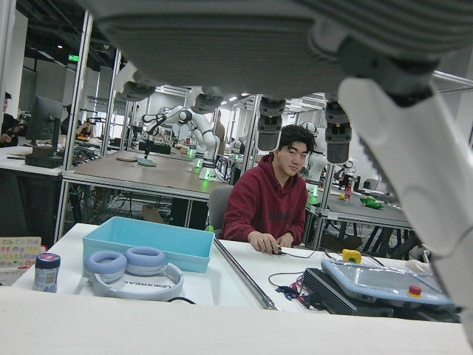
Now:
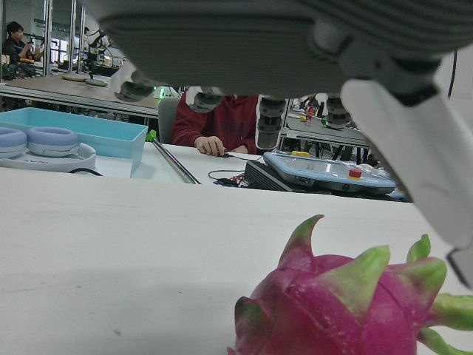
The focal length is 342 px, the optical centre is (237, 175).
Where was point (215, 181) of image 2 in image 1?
[277, 288]
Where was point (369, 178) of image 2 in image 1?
[429, 294]
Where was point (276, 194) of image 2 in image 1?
[346, 320]
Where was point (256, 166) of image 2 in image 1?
[315, 274]
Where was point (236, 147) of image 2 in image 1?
[282, 235]
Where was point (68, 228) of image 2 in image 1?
out of view
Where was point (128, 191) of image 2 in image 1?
[222, 325]
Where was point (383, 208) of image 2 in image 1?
[450, 336]
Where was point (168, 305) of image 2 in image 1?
out of view
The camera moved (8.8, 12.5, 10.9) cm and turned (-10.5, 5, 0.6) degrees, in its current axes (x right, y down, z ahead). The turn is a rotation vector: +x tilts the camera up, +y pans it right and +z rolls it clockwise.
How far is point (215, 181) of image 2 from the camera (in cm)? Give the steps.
Match in image 1: (277, 288)
Lens distortion: small
With the camera's turn undone = (277, 288) rotated by (10.5, -5, -0.6) degrees = (247, 221)
Shift in y = 221 − 181 = 40 px
Pixels from centre = 221 − 175 = 46 px
Depth = (focal length × move down − pixels from centre × move ahead) / shift = (342 × 12.5 − 46 × 10.9) / 40 = (4275 − 501.4) / 40 = 3773.6 / 40 = 94.3 cm
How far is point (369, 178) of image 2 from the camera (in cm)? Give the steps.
Match in image 1: (429, 294)
Lens distortion: small
With the camera's turn undone = (429, 294) rotated by (10.5, -5, -0.6) degrees = (385, 222)
Shift in y = 222 − 178 = 44 px
Pixels from centre = 222 − 175 = 47 px
Depth = (focal length × move down − pixels from centre × move ahead) / shift = (342 × 12.5 − 47 × 10.9) / 44 = (4275 − 512.3) / 44 = 3762.7 / 44 = 85.5 cm
